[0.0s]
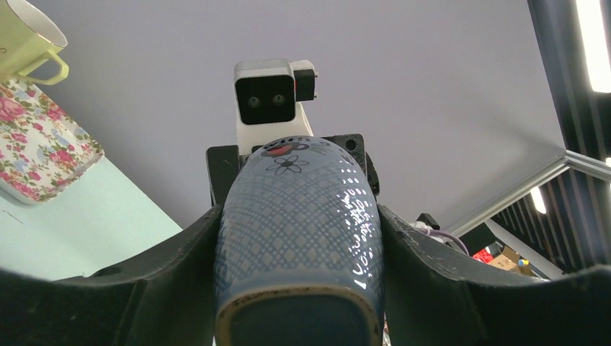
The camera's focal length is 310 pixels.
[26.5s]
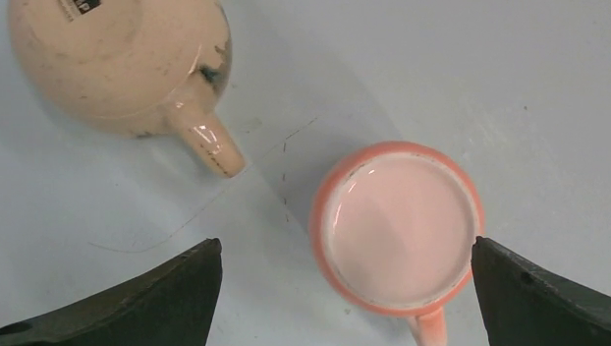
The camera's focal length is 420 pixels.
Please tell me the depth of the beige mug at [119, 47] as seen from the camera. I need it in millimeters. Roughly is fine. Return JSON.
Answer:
{"answer_mm": 196}
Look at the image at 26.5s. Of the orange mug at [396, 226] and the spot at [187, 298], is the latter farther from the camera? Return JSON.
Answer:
{"answer": false}
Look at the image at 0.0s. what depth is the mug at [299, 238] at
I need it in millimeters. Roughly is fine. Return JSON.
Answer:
{"answer_mm": 90}
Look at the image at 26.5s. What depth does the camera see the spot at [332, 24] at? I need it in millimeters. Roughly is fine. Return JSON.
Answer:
{"answer_mm": 280}
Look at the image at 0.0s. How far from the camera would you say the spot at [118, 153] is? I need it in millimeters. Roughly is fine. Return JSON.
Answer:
{"answer_mm": 655}
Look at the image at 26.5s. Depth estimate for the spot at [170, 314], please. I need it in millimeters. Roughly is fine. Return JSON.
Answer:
{"answer_mm": 107}
